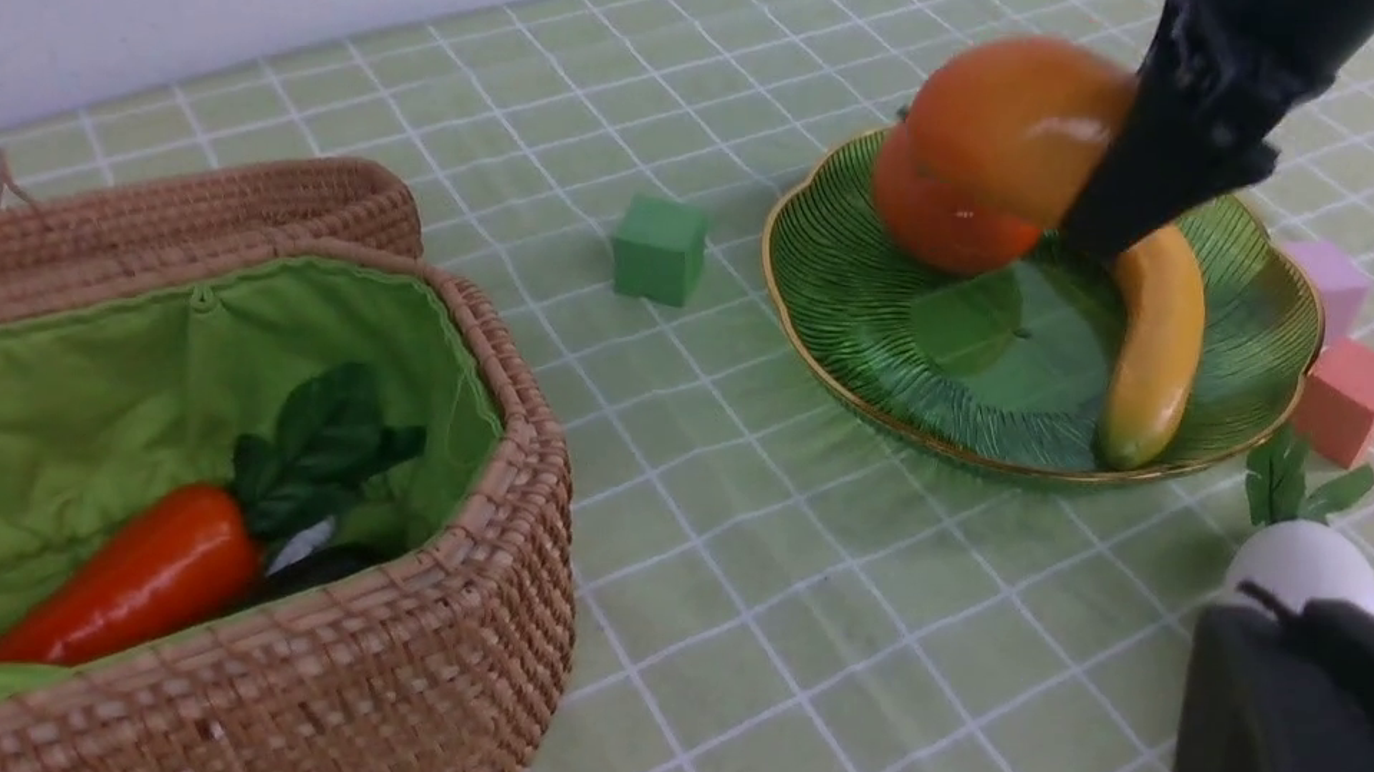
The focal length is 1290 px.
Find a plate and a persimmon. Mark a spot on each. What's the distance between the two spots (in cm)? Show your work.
Plate: at (969, 360), depth ≈ 57.9 cm
Persimmon: at (949, 231), depth ≈ 57.5 cm
Offset in the image plane ≈ 5.8 cm
Depth offset = 57.9 - 57.5 = 0.4 cm
Straight-line distance = sqrt(offset in the image plane^2 + depth offset^2) = sqrt(5.8^2 + 0.4^2) = 5.8 cm
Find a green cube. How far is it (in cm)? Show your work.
Position in the image: (662, 228)
Edges: (647, 299), (670, 201)
Size in the image = sqrt((670 - 647)^2 + (299 - 201)^2) = 101 px
Real size ≈ 4.9 cm
Distance from the camera = focal length * real size / size in the image = 1290 * 4.9 / 101 = 62.6 cm
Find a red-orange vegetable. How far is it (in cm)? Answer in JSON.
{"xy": [172, 572], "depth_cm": 42.5}
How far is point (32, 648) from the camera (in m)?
0.402
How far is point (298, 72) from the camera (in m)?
0.753
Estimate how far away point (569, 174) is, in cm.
70.1
